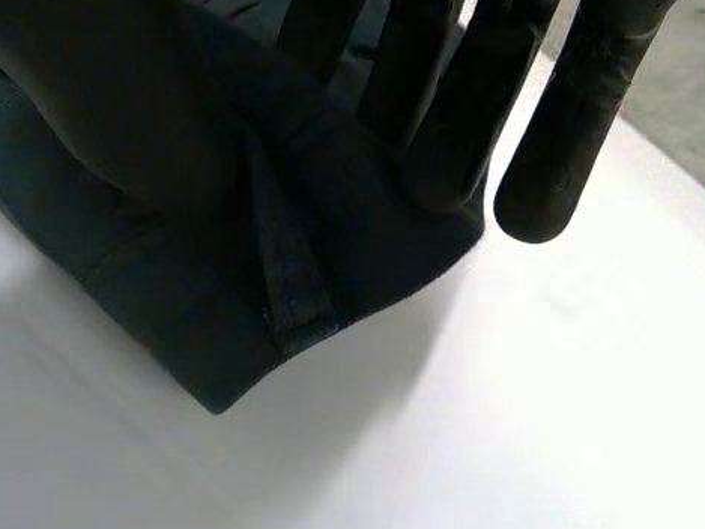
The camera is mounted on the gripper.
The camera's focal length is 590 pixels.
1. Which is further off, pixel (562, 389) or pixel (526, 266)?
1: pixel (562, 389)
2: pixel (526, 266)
2
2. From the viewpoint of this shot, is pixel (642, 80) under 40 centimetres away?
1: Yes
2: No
2
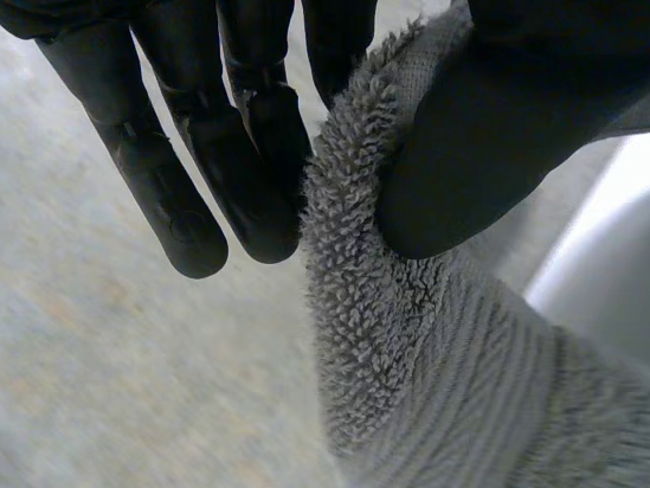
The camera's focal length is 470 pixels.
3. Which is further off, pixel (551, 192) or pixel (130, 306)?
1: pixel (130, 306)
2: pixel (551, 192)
2
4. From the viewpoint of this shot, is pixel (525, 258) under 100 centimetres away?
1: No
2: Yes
2
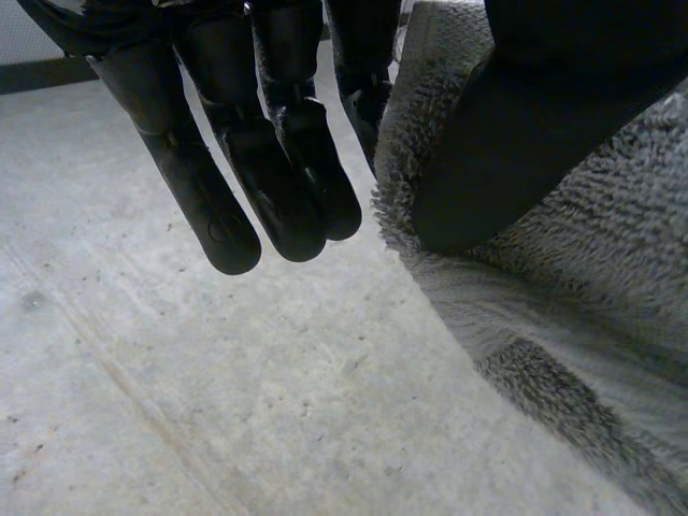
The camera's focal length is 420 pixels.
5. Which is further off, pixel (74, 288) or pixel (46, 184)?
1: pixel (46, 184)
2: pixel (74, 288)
1
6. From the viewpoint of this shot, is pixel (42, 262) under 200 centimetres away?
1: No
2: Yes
2
